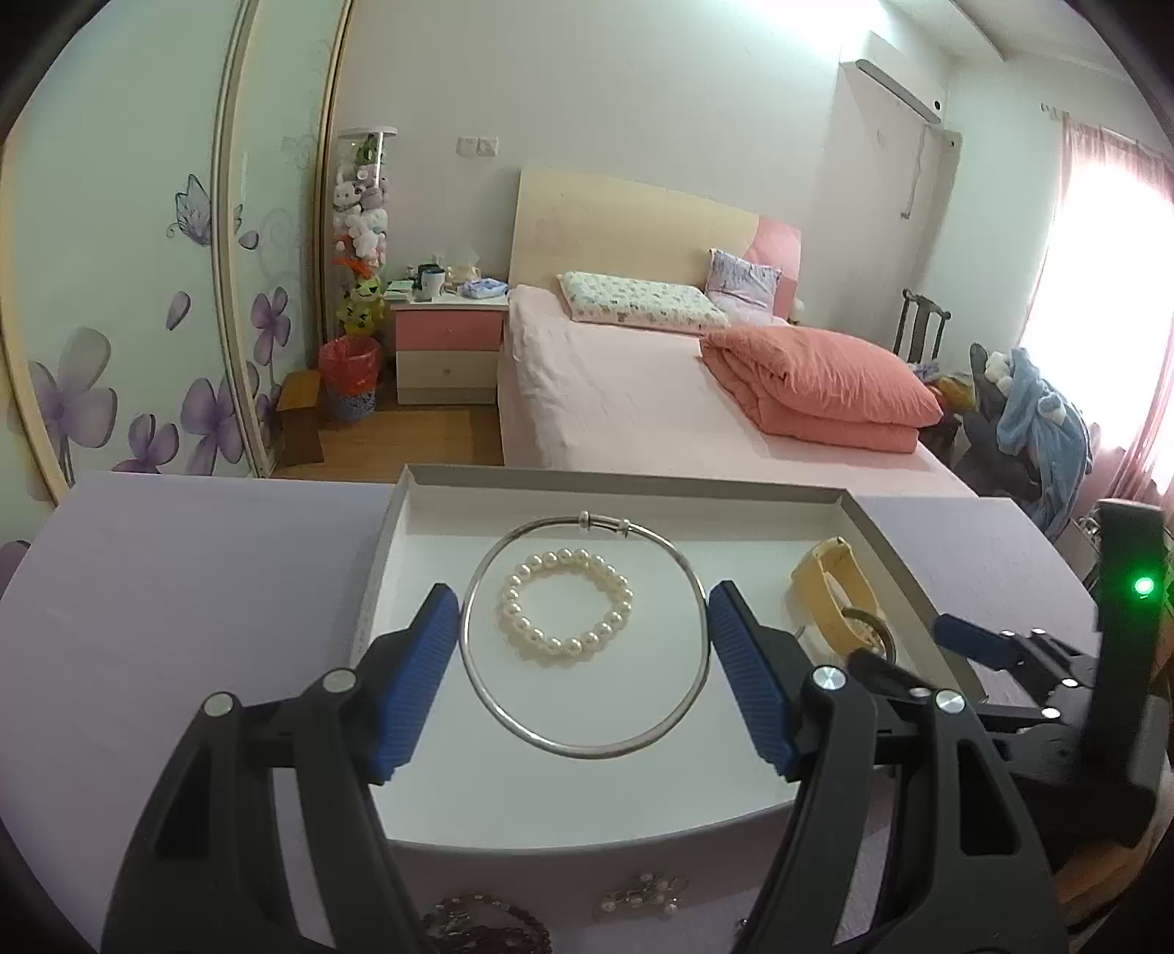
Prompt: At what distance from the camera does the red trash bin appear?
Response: It's 148.7 centimetres away.

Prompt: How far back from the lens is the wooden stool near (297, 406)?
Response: I'd say 128.3 centimetres.

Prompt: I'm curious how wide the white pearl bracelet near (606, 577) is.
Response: Maybe 6.3 centimetres.

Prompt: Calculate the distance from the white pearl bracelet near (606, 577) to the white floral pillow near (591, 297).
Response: About 152.3 centimetres.

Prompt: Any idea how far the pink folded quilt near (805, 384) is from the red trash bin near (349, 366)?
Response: Just about 152.1 centimetres.

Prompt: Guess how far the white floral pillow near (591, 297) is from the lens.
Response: That's 158.6 centimetres.

